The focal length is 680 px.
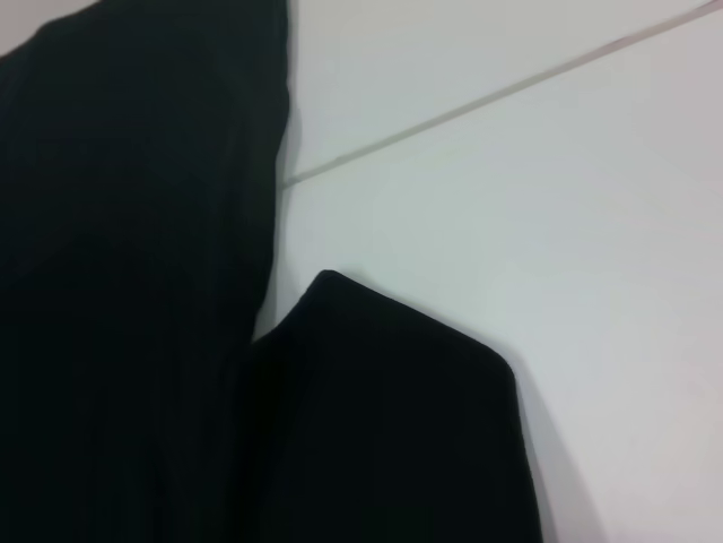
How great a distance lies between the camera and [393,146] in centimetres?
33.5

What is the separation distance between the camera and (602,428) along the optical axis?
21.9cm

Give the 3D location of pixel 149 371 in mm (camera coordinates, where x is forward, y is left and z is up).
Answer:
(315, 100, -45)

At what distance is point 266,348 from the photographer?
0.30 metres

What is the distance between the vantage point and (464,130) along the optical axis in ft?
1.05

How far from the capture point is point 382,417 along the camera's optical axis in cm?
26.3

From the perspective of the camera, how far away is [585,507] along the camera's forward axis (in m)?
0.21

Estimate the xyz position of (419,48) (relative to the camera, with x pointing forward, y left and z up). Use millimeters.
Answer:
(369, -28, 121)

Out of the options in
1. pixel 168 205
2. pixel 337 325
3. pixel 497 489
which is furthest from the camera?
pixel 168 205

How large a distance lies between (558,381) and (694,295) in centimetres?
5.3

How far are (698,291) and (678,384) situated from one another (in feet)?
0.11

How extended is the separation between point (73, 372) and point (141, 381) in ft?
0.15

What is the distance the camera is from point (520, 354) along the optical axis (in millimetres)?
245

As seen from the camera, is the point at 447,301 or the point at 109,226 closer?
the point at 447,301

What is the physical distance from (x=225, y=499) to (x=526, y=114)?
0.21 meters

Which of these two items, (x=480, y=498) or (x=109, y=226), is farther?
(x=109, y=226)

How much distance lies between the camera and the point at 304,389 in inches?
11.17

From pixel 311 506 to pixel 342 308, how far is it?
0.270ft

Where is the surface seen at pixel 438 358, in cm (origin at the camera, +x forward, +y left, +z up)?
(26.7, -2.8, -3.3)

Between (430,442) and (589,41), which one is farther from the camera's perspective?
(589,41)

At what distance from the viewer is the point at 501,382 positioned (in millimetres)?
253

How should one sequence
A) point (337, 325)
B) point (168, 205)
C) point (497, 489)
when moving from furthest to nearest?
point (168, 205) > point (337, 325) > point (497, 489)

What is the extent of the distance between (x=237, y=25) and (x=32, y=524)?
0.31 m
